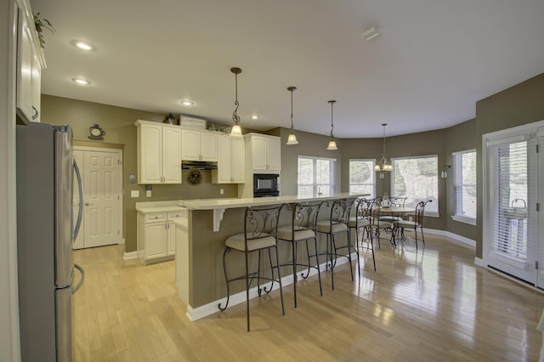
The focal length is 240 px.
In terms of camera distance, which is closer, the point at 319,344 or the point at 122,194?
the point at 319,344

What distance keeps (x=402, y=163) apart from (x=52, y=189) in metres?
7.52

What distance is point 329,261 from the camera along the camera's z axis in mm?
3852

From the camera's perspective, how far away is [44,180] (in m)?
1.41

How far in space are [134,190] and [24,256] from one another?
3249mm

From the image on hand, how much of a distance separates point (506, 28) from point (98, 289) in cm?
516

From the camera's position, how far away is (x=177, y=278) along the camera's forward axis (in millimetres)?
2844

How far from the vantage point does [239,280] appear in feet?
9.05

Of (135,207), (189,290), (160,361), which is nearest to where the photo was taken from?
(160,361)

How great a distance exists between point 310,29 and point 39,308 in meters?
2.77

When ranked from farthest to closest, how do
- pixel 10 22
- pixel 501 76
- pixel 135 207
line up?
pixel 135 207
pixel 501 76
pixel 10 22

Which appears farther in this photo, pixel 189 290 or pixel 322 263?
pixel 322 263

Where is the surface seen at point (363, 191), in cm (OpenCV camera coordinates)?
(286, 33, 757)

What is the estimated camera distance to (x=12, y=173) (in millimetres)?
1240

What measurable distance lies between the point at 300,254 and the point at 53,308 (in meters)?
2.65

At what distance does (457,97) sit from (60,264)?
208 inches

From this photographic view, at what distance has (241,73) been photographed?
119 inches

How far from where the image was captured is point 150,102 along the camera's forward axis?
161 inches

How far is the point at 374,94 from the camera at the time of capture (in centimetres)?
376

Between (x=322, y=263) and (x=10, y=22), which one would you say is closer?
(x=10, y=22)

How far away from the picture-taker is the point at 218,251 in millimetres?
2590

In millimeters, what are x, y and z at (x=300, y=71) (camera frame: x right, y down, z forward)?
(351, -1346, 2979)

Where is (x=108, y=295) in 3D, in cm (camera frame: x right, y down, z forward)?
(-198, 139, 293)
